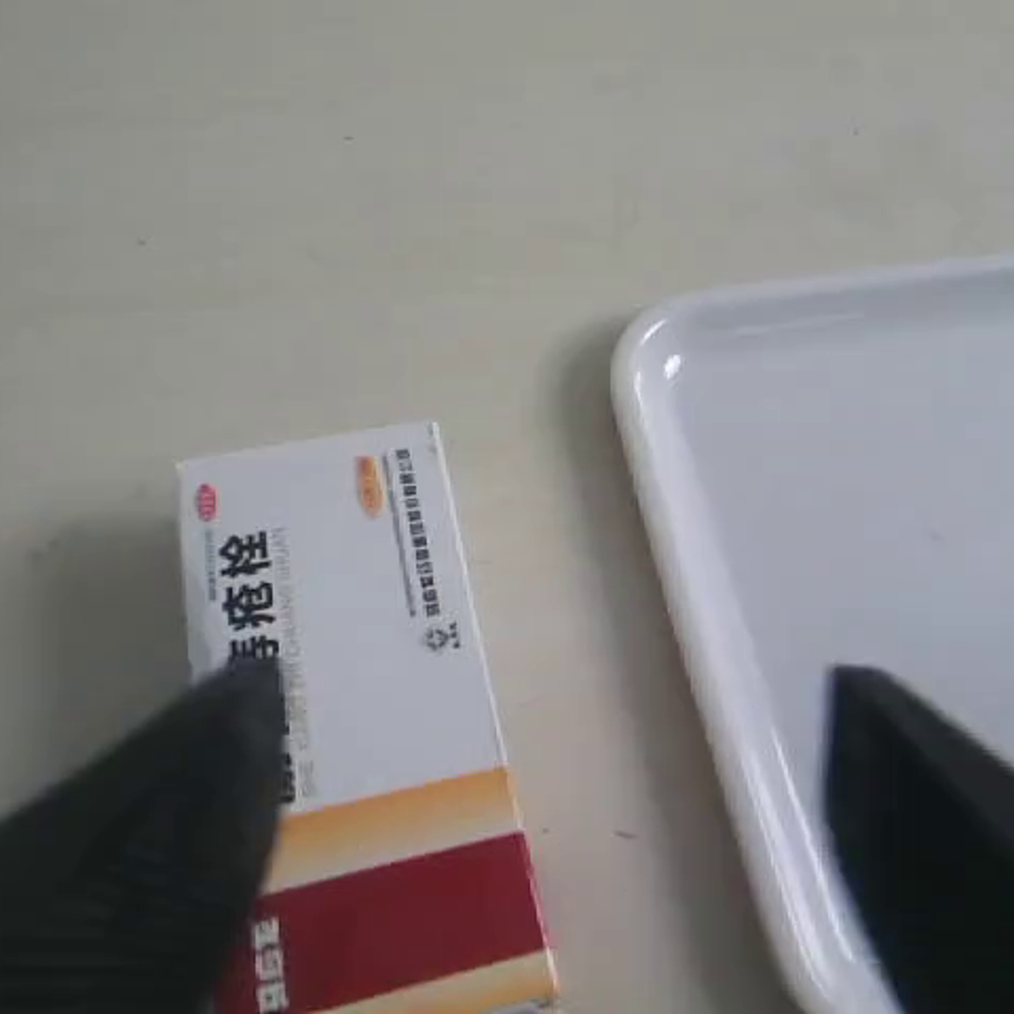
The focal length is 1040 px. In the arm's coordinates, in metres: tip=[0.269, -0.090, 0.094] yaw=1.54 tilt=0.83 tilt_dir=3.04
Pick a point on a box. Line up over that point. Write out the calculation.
Box: pixel (322, 543)
Spot straight below the gripper: (527, 835)
Offset right in the image: about -0.045 m
Offset up in the image: about 0.060 m
Image right, in the arm's axes = (cos(yaw), sin(yaw)) = (cos(1.54), sin(1.54)) = (0.031, 1.000)
Image up, in the arm's axes = (-sin(yaw), cos(yaw)) = (-1.000, 0.031)
Move = offset right * image right + offset up * image up = -0.045 * (0.031, 1.000) + 0.060 * (-1.000, 0.031) = (-0.061, -0.043) m
Target = tip + move = (0.269, -0.090) + (-0.061, -0.043) = (0.208, -0.133) m
Distance to move = sqrt((-0.061)^2 + (-0.043)^2) = 0.075 m
Lined up to begin with (within 0.02 m)? 0.075 >= 0.02, so no
